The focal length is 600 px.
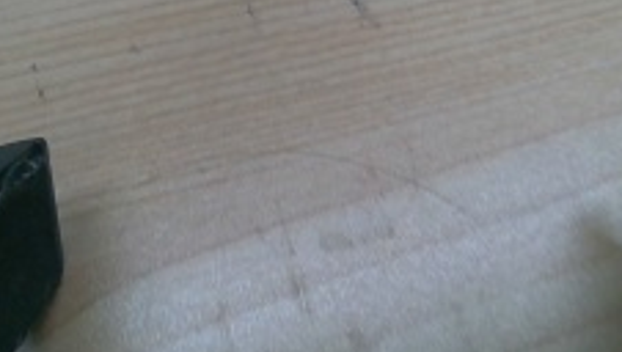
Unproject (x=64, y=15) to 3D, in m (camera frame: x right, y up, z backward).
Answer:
(-0.049, 0.032, -0.115)

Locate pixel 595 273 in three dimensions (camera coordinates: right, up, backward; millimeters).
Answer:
(45, -15, -99)

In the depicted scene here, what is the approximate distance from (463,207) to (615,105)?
3.6cm

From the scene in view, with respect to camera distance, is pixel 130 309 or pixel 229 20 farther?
pixel 229 20

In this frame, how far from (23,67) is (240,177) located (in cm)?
4.8

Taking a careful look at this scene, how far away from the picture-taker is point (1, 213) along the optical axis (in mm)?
69

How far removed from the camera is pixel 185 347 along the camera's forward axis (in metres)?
0.093

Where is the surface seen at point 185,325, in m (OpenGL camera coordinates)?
(-0.019, -0.023, -0.094)

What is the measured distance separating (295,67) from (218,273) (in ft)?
0.134

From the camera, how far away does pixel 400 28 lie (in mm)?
116

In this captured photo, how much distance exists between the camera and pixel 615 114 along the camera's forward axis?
11.0 cm

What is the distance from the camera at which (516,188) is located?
104mm

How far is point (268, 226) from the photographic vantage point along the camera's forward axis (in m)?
0.100

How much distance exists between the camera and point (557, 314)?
96 millimetres

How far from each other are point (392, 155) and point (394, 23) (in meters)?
0.028

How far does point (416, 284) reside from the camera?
0.097 meters

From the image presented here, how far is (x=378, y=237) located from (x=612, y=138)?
0.152 feet

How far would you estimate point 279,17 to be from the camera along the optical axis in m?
0.116

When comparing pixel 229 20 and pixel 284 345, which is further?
pixel 229 20

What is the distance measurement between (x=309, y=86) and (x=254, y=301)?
0.131 ft
